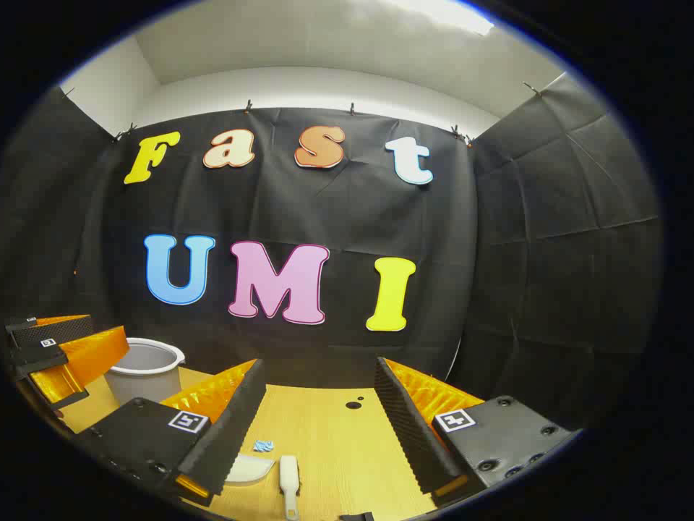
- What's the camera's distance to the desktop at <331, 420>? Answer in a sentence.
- Looking through the camera, the desktop at <331, 420> is about 52.8 cm away.
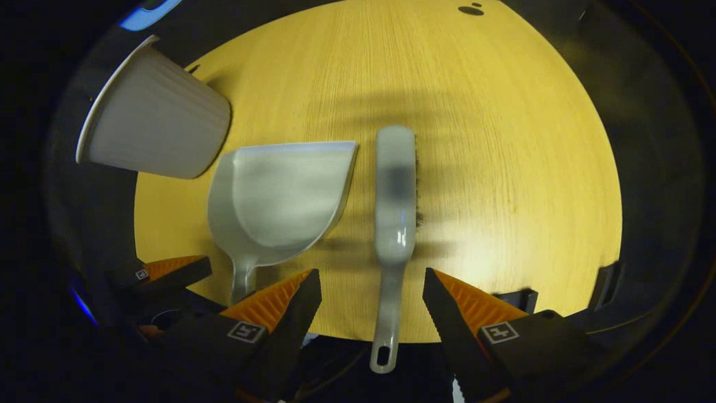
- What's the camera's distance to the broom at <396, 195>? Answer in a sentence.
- Looking through the camera, the broom at <396, 195> is about 18.9 cm away.
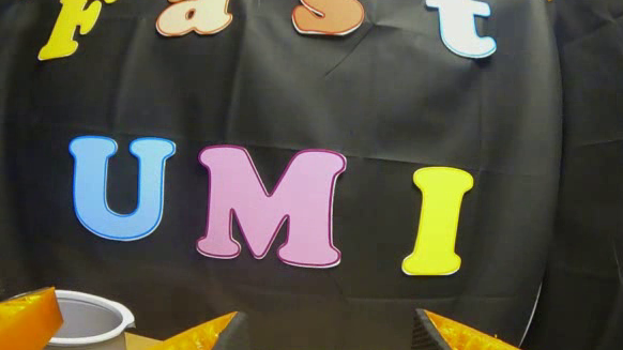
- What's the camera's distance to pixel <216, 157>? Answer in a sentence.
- Looking through the camera, pixel <216, 157> is about 80.3 cm away.
